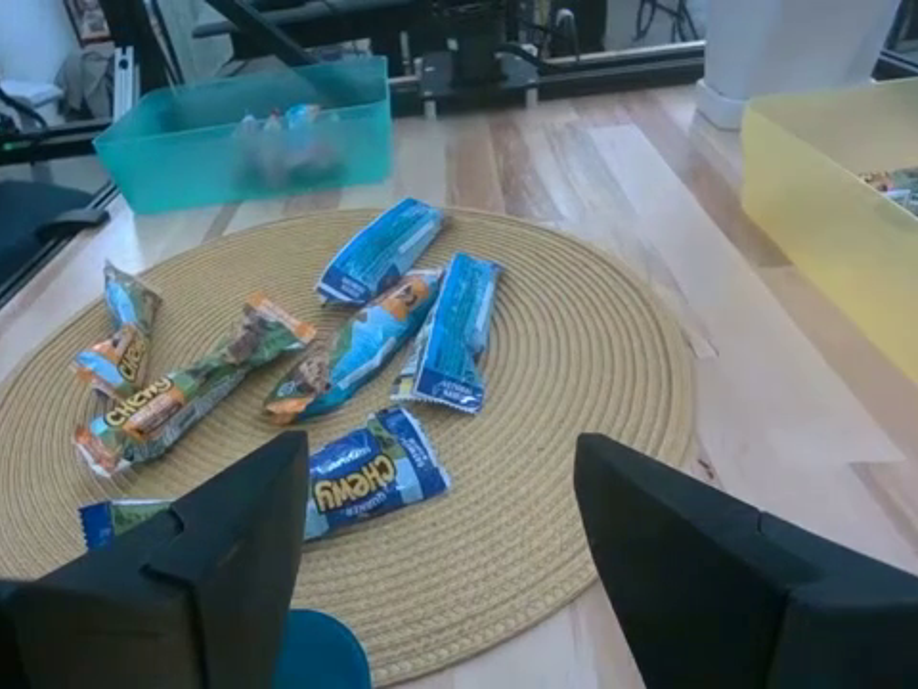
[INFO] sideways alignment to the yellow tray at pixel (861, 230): 21.4 centimeters to the right
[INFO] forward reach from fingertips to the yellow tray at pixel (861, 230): 19.5 centimeters
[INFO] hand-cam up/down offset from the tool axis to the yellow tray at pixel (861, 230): 0.5 centimeters up
